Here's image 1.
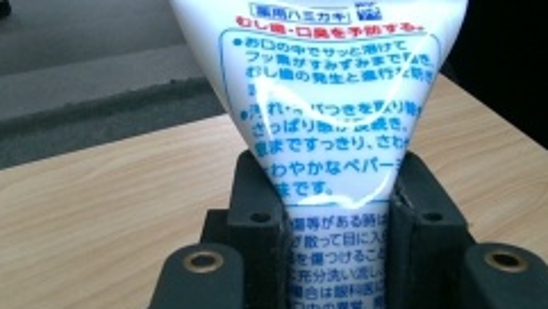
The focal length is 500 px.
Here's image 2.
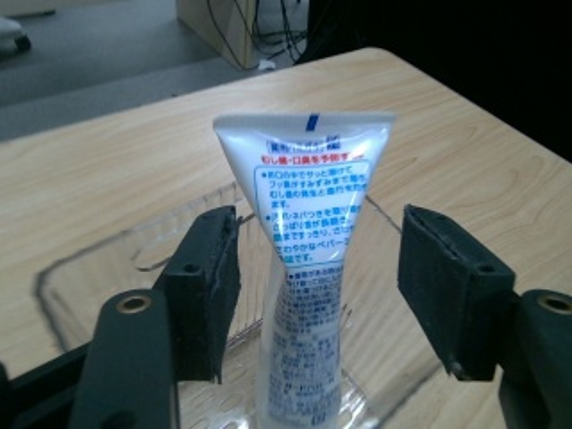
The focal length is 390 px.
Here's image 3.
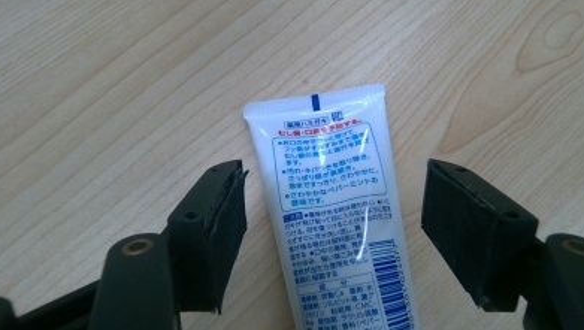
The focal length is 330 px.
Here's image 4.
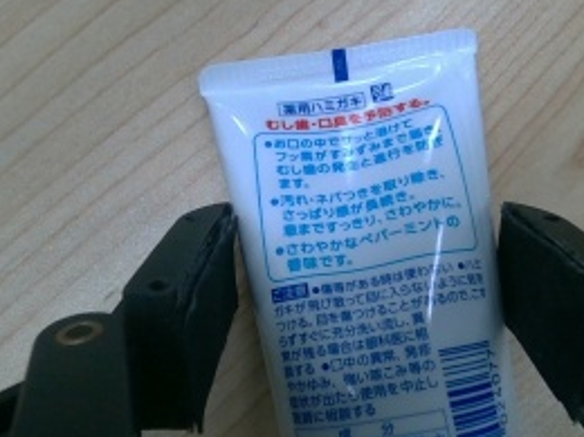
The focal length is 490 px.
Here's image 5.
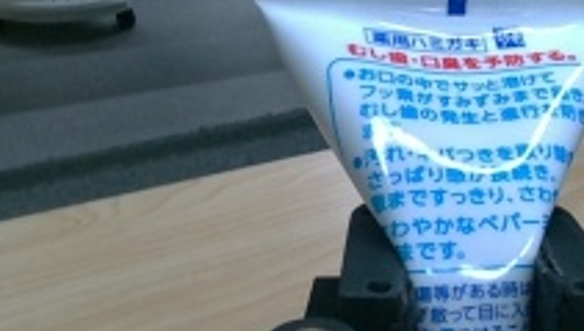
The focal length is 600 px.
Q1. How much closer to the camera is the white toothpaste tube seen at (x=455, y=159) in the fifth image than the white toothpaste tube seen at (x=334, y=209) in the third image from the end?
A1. 0.032 m

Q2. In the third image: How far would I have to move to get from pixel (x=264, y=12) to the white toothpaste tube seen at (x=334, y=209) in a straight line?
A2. 0.099 m

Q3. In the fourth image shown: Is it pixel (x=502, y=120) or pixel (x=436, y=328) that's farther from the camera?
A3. pixel (x=502, y=120)

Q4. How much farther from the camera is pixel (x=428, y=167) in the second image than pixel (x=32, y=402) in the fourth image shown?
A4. 0.289 m

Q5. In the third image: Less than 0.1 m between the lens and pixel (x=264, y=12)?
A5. no

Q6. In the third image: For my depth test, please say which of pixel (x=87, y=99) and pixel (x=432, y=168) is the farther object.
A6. pixel (x=87, y=99)

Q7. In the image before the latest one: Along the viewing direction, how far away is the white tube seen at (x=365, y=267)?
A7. 0.083 m

